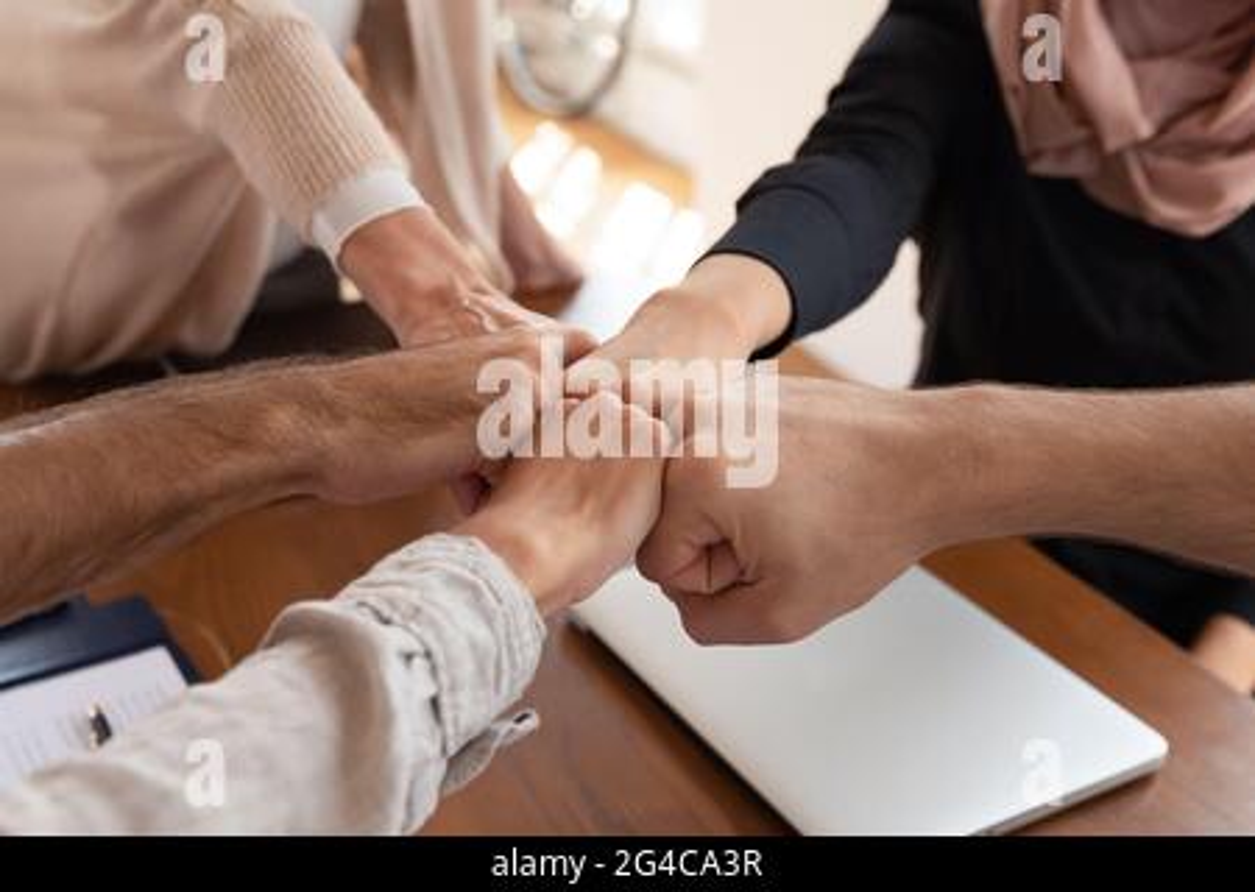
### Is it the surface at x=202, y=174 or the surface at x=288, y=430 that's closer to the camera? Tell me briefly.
Closer: the surface at x=288, y=430

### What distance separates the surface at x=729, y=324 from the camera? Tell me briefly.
Roughly 46.2 inches.

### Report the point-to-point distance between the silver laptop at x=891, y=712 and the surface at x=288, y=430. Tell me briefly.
It comes to 13.0 inches.

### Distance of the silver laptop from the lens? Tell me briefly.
I'd estimate 41.3 inches.

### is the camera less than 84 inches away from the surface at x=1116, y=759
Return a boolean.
true

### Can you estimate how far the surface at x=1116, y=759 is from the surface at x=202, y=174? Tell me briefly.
About 25.4 inches.

